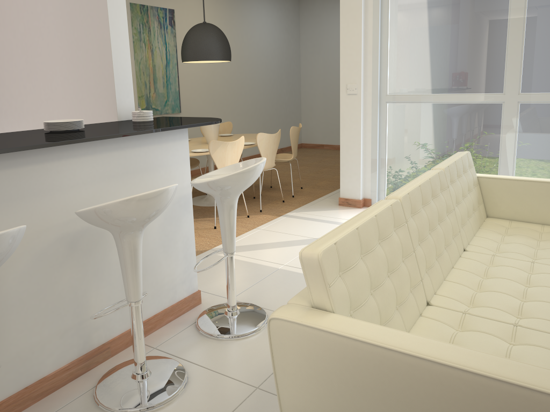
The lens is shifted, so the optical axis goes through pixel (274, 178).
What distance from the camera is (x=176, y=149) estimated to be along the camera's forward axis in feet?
9.47

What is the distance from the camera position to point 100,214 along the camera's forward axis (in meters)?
1.94

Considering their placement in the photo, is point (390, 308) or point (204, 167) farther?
point (204, 167)

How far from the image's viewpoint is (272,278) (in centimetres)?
357

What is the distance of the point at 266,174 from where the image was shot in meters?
7.61

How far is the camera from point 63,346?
234cm

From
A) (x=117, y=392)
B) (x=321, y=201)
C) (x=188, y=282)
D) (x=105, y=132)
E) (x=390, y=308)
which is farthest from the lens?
(x=321, y=201)

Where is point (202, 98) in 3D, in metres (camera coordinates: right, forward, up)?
(-1.17, 7.67, 1.28)

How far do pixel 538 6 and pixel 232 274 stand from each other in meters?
3.69

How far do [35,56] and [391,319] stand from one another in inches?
129

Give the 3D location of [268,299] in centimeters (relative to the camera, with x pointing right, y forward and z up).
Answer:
(-5, 322, -82)

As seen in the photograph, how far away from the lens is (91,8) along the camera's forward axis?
321 cm

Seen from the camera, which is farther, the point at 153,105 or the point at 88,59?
the point at 153,105

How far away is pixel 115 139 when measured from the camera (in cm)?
250

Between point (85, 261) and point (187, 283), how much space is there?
2.66 feet

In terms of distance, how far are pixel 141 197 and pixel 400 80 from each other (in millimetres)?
3840

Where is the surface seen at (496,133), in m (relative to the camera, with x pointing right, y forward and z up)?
(2.18, 4.68, 0.43)

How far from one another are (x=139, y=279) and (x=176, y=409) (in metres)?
0.61

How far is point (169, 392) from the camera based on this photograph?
7.30 feet

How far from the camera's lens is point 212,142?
184 inches

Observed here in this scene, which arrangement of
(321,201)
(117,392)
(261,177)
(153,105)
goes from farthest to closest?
(261,177) > (153,105) > (321,201) > (117,392)

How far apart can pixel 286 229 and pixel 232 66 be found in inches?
171

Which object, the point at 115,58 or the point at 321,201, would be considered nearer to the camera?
the point at 115,58
